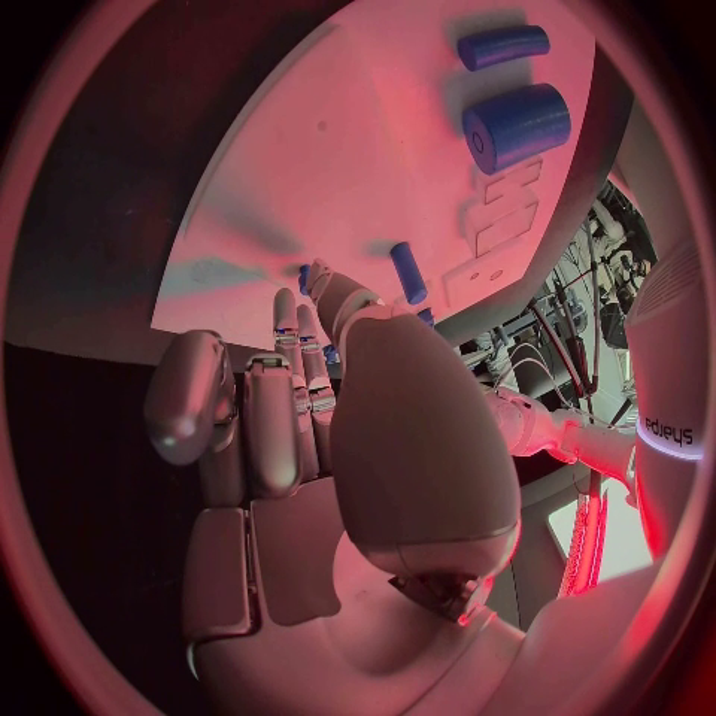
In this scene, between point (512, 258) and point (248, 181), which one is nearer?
point (248, 181)

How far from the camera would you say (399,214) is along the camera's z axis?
0.132m

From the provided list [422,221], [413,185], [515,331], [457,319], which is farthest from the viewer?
[515,331]

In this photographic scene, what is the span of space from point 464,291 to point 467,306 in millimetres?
86

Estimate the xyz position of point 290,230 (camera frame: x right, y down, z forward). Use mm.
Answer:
(-42, -68, 121)

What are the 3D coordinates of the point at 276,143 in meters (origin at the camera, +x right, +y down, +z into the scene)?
(-0.036, -0.082, 0.072)

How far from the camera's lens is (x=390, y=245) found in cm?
15.9

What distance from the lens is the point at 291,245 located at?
133 millimetres

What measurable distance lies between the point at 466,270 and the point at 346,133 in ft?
0.635

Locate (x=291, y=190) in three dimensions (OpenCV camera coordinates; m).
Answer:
(-0.035, -0.077, 0.097)

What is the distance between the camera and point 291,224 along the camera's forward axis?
0.118 metres

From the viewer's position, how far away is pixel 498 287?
0.293 metres

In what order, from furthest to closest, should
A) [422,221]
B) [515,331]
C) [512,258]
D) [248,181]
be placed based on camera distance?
[515,331]
[512,258]
[422,221]
[248,181]

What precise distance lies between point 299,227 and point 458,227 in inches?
5.51

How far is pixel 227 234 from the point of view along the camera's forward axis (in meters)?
0.106

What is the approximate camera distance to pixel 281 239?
0.125m

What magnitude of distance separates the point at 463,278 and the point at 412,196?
0.145 m

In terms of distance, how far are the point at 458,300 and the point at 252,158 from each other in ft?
1.013

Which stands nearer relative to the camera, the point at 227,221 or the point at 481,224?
the point at 227,221

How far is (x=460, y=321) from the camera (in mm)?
421

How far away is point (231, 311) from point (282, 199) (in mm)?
111

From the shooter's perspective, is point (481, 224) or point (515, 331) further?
point (515, 331)

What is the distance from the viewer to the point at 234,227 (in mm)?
103
